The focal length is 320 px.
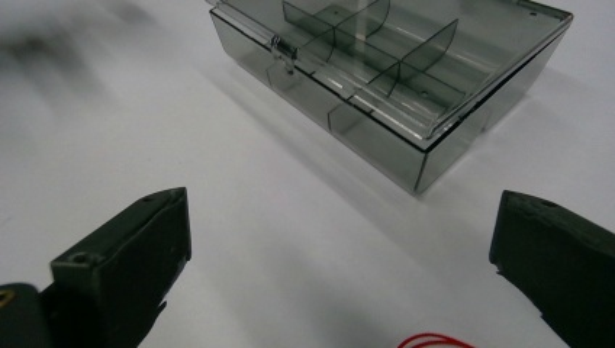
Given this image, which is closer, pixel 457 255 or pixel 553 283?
pixel 553 283

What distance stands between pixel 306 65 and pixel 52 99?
9.01 inches

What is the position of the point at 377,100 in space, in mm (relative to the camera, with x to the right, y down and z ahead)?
(33, -34, 144)

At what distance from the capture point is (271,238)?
0.162m

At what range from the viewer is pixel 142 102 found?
0.239 meters

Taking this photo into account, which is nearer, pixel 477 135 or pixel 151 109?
pixel 477 135

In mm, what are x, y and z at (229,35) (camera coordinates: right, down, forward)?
(-53, -96, 216)

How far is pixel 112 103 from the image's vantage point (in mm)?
243

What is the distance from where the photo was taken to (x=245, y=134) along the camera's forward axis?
0.671ft

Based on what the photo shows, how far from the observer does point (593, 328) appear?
61 mm

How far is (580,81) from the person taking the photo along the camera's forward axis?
0.190m

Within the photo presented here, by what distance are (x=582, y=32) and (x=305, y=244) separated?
23.7cm

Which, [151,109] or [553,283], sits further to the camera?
[151,109]

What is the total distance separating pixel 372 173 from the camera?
0.176 meters

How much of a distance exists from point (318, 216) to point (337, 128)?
0.052 meters

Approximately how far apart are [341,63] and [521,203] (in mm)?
176

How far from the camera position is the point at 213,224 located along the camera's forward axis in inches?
6.75
